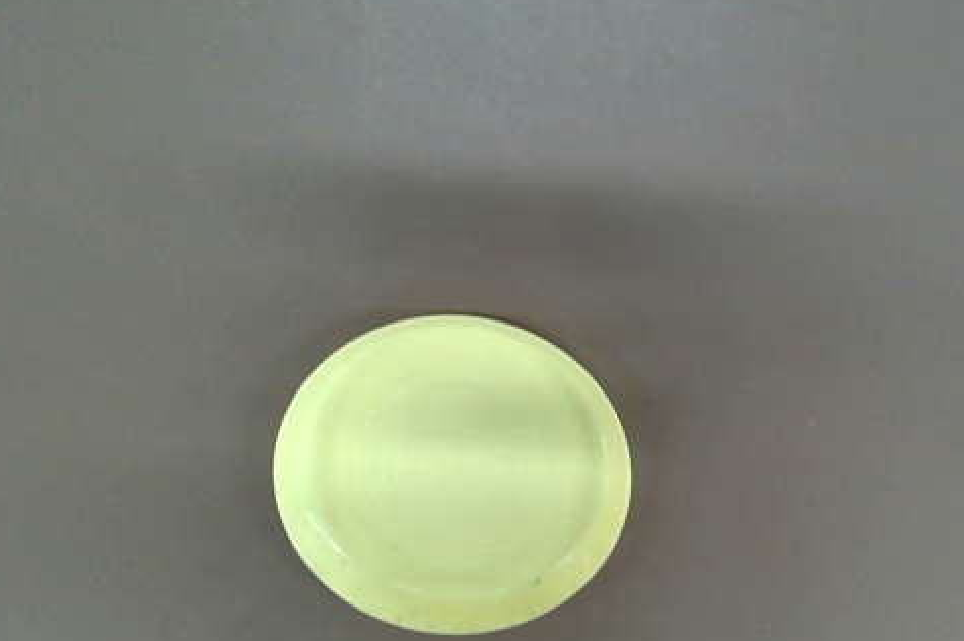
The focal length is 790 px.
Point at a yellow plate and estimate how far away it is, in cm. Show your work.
Location: (453, 465)
Endpoints: (274, 473), (630, 473)
Apparent span = 630 - 274 = 356 px
Real span ≈ 18.7 cm
Depth = focal length · real span / apparent span = 790 · 18.7 / 356 = 41.5 cm
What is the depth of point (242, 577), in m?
0.444
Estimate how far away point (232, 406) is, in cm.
40.8
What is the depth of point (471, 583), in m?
0.451
